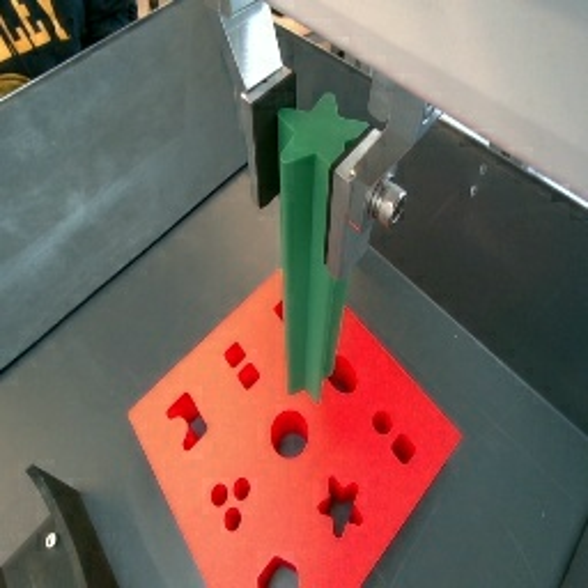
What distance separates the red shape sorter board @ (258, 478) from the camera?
0.32m.
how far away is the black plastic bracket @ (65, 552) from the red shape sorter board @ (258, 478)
0.20m.
